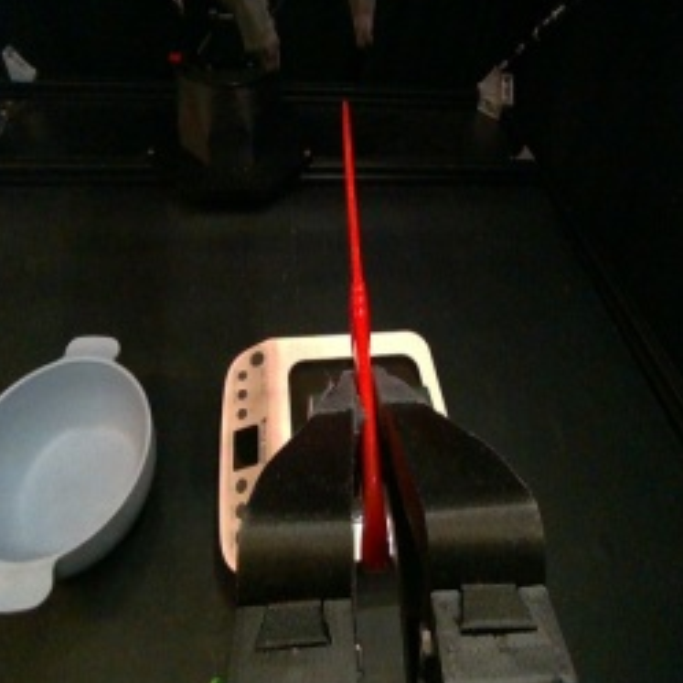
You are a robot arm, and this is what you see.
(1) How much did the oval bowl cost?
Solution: Can't tell from the photo.
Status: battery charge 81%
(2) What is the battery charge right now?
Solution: The battery charge is 81%.
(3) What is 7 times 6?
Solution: It's 42.
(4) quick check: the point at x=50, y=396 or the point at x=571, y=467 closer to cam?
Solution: the point at x=50, y=396
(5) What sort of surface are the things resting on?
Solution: They are resting on a dark, nearly black flat surface.
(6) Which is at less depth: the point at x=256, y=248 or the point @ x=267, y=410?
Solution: the point @ x=267, y=410
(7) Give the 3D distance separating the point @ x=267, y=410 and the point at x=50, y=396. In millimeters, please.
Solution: about 162 millimeters
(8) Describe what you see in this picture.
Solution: A black gripper holds a long, thin red object above a pale panel with dark round marks, with a grey-blue two-handled bowl to the left, all in a dark space.
